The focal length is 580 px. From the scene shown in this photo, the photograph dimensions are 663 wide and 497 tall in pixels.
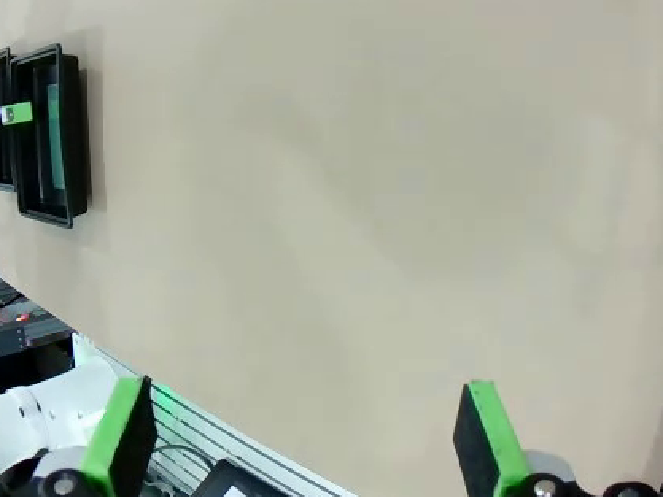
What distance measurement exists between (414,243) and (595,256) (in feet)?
0.355

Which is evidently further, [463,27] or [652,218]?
[463,27]

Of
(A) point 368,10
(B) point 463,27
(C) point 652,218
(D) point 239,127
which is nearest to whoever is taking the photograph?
(C) point 652,218

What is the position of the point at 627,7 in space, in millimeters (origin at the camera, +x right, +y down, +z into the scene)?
(143, -114, 230)

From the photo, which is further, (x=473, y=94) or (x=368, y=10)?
(x=368, y=10)

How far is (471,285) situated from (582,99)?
118 mm

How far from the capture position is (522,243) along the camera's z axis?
289 mm

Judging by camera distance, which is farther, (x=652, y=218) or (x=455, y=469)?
(x=455, y=469)

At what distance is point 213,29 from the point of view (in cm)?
40.8

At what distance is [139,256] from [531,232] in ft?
1.237

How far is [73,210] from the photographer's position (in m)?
0.559

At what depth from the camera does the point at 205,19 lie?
41.3 cm

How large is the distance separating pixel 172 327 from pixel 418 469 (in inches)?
10.47

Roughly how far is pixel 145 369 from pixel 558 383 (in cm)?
41.7

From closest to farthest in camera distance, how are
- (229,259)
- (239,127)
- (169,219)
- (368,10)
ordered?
(368,10), (239,127), (229,259), (169,219)

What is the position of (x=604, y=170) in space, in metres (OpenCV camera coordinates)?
(0.134, -0.037, 0.254)

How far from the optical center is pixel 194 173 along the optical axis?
45.1 cm

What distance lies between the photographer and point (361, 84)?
0.335m

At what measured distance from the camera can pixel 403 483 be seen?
36.4 cm

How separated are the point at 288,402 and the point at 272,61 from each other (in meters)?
0.252

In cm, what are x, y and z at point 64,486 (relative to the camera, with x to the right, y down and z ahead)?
(-4.6, 4.2, 8.6)

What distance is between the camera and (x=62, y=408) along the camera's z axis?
2.579 feet

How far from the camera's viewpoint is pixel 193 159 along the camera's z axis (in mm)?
448
